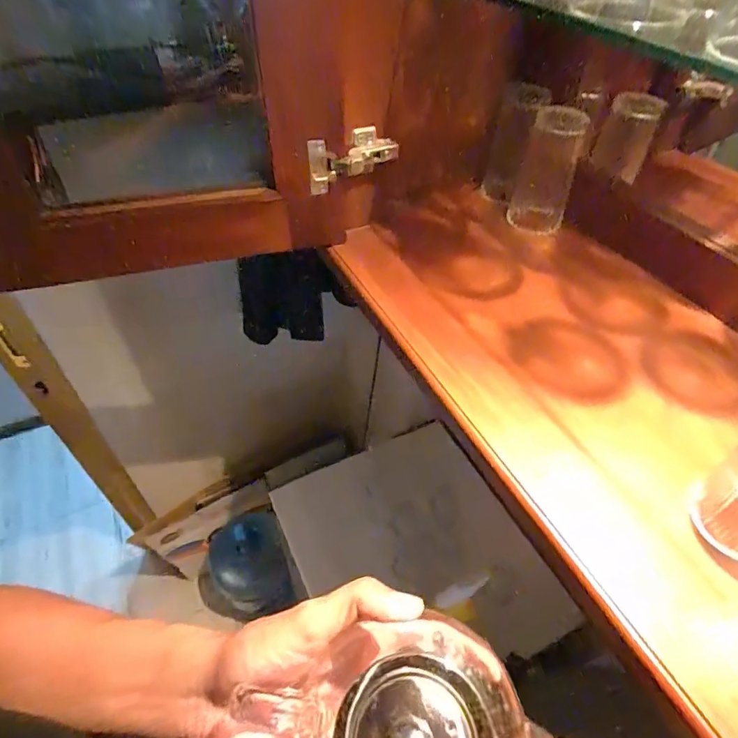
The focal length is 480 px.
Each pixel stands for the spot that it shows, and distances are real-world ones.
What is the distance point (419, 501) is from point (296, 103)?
34.93 inches

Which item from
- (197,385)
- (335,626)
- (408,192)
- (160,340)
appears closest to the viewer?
(335,626)

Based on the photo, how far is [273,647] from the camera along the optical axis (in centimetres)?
23.6

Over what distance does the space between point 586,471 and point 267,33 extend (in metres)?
0.431

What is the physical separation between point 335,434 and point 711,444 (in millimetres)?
1051

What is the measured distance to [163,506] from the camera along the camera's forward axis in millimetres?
1364

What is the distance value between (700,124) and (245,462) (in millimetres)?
1260

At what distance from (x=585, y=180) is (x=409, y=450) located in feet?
2.150

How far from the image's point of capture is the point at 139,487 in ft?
4.329

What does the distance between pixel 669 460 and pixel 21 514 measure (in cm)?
202.4

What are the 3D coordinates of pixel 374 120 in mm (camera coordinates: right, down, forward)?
(6, -279, 539)

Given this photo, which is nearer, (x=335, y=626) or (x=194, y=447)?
(x=335, y=626)

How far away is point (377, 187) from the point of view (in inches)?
23.69

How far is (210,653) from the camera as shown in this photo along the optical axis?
254 millimetres

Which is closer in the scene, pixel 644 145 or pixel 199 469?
pixel 644 145

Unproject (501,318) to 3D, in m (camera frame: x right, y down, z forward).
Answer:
(0.145, -0.055, 0.526)

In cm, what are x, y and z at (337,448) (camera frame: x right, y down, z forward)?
(-9.2, 23.1, 140.0)

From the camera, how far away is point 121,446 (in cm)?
123.7

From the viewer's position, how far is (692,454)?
1.349ft

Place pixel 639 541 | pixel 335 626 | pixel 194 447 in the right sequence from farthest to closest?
pixel 194 447 → pixel 639 541 → pixel 335 626

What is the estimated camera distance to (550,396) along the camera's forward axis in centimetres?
46.7

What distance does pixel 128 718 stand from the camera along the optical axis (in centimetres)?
26.3

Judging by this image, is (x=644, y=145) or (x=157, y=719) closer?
(x=157, y=719)
